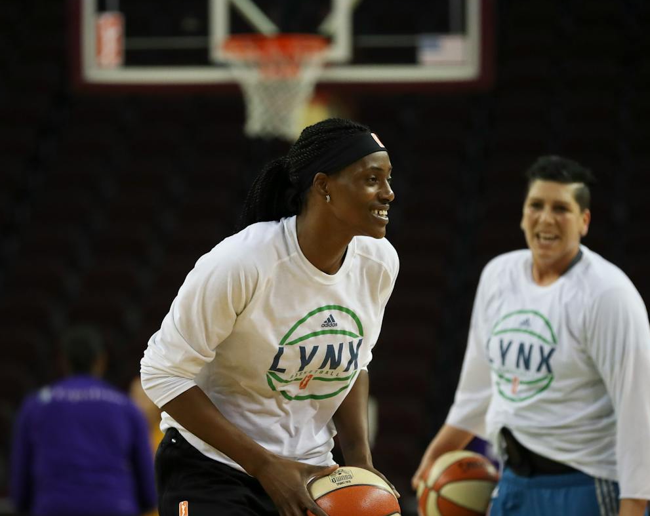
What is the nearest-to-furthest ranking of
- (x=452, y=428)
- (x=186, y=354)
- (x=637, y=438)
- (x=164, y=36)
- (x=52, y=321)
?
(x=186, y=354)
(x=637, y=438)
(x=452, y=428)
(x=164, y=36)
(x=52, y=321)

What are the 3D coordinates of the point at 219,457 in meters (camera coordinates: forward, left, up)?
(7.19, 0.27, -0.52)

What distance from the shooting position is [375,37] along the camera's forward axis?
55.1ft

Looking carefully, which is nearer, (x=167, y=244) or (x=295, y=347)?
(x=295, y=347)

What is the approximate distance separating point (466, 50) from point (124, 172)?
10.3 metres

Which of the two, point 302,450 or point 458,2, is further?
point 458,2

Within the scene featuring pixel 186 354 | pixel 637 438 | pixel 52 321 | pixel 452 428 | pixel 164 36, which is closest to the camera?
pixel 186 354

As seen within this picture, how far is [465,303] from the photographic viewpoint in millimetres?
23537

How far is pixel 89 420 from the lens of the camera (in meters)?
13.9

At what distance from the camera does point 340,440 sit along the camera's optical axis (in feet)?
25.4

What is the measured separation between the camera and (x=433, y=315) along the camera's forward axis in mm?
22930

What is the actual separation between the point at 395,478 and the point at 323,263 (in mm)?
12525

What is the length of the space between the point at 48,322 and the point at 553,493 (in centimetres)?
1482

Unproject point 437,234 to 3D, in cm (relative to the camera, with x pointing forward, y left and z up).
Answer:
(2429, -98, 21)

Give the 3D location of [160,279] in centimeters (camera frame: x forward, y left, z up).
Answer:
(2337, 138, -18)

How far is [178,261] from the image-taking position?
2379 centimetres

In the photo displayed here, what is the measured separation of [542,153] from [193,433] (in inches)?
751

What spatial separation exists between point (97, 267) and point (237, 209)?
7.59ft

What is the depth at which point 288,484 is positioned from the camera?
6878 mm

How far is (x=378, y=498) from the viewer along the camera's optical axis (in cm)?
711

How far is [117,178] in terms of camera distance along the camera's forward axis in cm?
2650

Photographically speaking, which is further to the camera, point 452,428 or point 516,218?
point 516,218

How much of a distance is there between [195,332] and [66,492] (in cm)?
713
